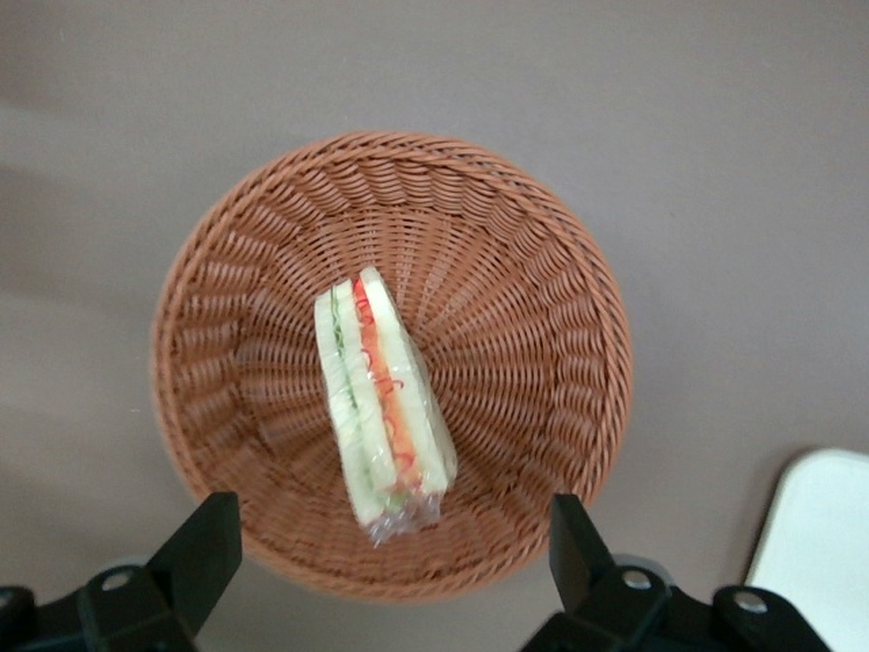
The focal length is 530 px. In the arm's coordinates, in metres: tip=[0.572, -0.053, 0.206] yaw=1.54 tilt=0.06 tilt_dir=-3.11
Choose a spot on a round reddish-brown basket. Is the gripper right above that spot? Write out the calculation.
Round reddish-brown basket: at (543, 272)
Where the gripper would land: (414, 411)
Error right in the picture ≈ 0.081 m
Error up in the picture ≈ 0.071 m
Picture right, in the arm's axes = (cos(yaw), sin(yaw)) = (cos(1.54), sin(1.54)) = (0.031, 1.000)
Picture up, in the arm's axes = (-sin(yaw), cos(yaw)) = (-1.000, 0.031)
Move = error right × picture right + error up × picture up = 0.081 × (0.031, 1.000) + 0.071 × (-1.000, 0.031) = (-0.068, 0.083) m
Goal = tip + move = (0.572, -0.053) + (-0.068, 0.083) = (0.504, 0.030) m
Distance to move = √((-0.068)² + 0.083²) = 0.107 m
Lined up (within 0.02 m)? 0.107 ≥ 0.02, so no
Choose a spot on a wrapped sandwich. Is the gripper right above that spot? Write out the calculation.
Wrapped sandwich: at (383, 408)
Where the gripper would land: (414, 411)
Error right in the picture ≈ -0.017 m
Error up in the picture ≈ 0.000 m
Picture right, in the arm's axes = (cos(yaw), sin(yaw)) = (cos(1.54), sin(1.54)) = (0.031, 1.000)
Picture up, in the arm's axes = (-sin(yaw), cos(yaw)) = (-1.000, 0.031)
Move = error right × picture right + error up × picture up = -0.017 × (0.031, 1.000) + 0.000 × (-1.000, 0.031) = (-0.001, -0.017) m
Goal = tip + move = (0.572, -0.053) + (-0.001, -0.017) = (0.571, -0.070) m
Distance to move = √((-0.001)² + (-0.017)²) = 0.017 m
Lined up (within 0.02 m)? 0.017 < 0.02, so yes
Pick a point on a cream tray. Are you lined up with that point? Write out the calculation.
Cream tray: at (822, 544)
Where the gripper would land: (414, 411)
Error right in the picture ≈ 0.297 m
Error up in the picture ≈ -0.133 m
Picture right, in the arm's axes = (cos(yaw), sin(yaw)) = (cos(1.54), sin(1.54)) = (0.031, 1.000)
Picture up, in the arm's axes = (-sin(yaw), cos(yaw)) = (-1.000, 0.031)
Move = error right × picture right + error up × picture up = 0.297 × (0.031, 1.000) + (-0.133) × (-1.000, 0.031) = (0.142, 0.293) m
Goal = tip + move = (0.572, -0.053) + (0.142, 0.293) = (0.714, 0.240) m
Distance to move = √(0.142² + 0.293²) = 0.326 m
Lined up (within 0.02 m)? 0.326 ≥ 0.02, so no
